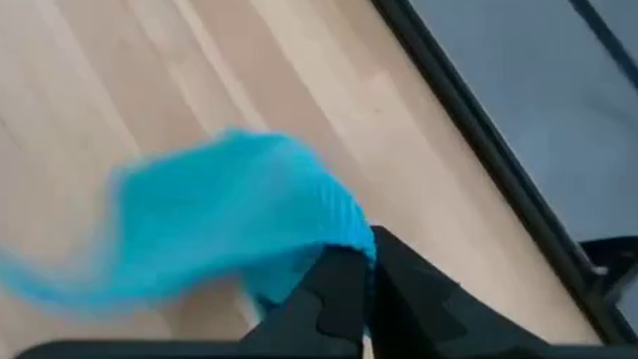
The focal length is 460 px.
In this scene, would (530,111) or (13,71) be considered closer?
(13,71)

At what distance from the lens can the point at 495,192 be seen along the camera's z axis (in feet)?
1.344

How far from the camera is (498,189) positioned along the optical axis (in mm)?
411

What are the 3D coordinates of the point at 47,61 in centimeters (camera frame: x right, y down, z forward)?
(-20.7, -9.0, 34.8)

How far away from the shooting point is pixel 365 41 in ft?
1.361

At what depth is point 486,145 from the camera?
0.404 metres

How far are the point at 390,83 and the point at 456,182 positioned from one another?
105 mm

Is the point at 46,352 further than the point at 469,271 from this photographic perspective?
No

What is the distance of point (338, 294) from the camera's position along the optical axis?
0.076 m

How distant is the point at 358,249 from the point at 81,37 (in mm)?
349

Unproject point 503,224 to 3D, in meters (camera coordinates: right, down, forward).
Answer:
(0.161, 0.040, 0.404)

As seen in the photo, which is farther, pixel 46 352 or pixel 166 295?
pixel 166 295

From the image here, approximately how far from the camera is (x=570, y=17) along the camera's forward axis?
1.572 m

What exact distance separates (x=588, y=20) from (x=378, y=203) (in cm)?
160.6

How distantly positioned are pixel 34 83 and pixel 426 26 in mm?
323

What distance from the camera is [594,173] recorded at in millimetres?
1443

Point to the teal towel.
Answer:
[323, 239]

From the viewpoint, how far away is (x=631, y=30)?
5.325ft
